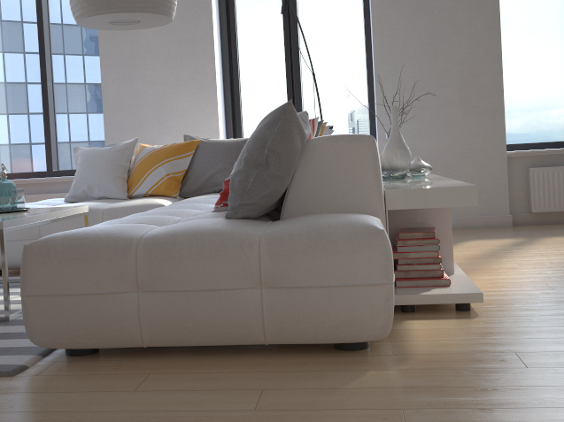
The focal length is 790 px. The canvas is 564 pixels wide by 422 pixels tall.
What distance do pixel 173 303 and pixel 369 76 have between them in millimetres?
4538

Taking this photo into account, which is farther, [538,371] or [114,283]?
[114,283]

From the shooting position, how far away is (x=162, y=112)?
657 centimetres

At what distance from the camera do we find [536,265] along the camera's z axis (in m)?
4.28

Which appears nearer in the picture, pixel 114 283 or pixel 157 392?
pixel 157 392

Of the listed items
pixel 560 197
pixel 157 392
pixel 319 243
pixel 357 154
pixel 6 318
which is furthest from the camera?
pixel 560 197

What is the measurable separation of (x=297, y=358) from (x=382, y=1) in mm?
4432

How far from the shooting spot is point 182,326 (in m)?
2.58

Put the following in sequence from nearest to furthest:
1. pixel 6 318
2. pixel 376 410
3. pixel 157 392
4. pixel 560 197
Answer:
pixel 376 410, pixel 157 392, pixel 6 318, pixel 560 197

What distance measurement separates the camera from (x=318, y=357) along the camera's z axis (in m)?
2.55

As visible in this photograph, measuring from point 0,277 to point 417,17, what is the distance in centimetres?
377

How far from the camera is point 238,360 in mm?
2560

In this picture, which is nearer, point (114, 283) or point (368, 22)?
point (114, 283)

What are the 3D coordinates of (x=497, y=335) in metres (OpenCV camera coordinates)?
(0.73, 0.42, 2.74)

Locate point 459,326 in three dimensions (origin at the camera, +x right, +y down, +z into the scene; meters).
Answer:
(0.64, 0.42, 2.90)

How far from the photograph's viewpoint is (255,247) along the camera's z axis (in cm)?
254

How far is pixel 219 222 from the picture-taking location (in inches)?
107

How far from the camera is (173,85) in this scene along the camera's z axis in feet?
21.5

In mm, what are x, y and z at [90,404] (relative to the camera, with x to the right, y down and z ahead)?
(-526, 533, 2150)

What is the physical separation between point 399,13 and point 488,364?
445 centimetres

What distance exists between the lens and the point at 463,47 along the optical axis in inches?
248

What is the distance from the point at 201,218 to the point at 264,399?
3.80 ft

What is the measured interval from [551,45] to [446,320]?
4409 millimetres
